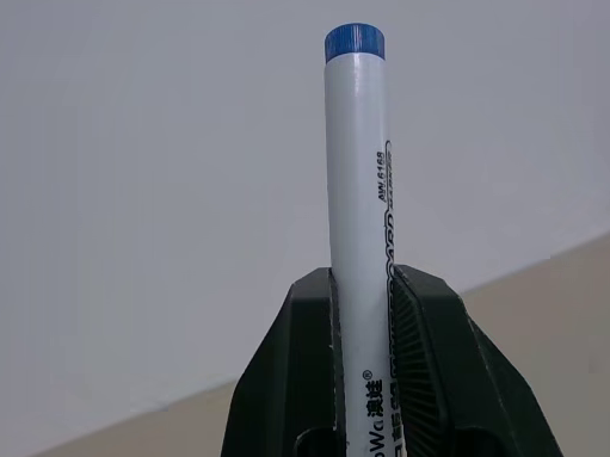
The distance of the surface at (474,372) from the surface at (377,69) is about 0.062 metres.
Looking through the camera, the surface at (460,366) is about 0.063 metres away.
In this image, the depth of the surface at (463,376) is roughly 0.062 metres.
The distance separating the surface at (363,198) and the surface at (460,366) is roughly 0.039 metres.
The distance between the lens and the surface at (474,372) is 0.062 metres.
